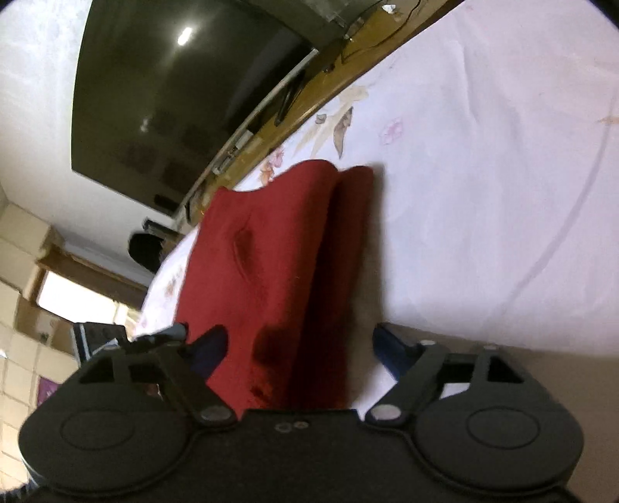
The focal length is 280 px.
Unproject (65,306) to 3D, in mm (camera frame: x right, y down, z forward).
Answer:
(-2737, 524, 2441)

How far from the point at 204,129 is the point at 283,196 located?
36.72 inches

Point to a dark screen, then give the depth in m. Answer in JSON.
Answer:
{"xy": [173, 97], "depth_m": 0.799}

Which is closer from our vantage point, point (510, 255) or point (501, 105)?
point (510, 255)

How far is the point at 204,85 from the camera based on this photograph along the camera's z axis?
76.4 cm

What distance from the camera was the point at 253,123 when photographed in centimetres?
93.8

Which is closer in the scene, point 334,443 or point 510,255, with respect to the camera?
point 334,443

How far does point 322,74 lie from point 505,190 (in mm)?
762

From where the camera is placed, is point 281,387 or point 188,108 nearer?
point 281,387

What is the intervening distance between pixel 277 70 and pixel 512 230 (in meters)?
0.842

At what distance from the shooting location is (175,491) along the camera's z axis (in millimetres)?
32

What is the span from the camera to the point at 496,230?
116 millimetres

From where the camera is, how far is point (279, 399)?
0.136m

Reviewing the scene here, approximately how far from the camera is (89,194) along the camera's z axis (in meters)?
1.775

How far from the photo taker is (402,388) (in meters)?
0.067

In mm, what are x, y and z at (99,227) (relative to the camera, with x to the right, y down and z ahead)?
(-1930, -326, 2209)

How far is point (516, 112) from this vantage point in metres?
0.118

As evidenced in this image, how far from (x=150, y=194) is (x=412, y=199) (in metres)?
1.447

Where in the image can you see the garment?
(271, 271)
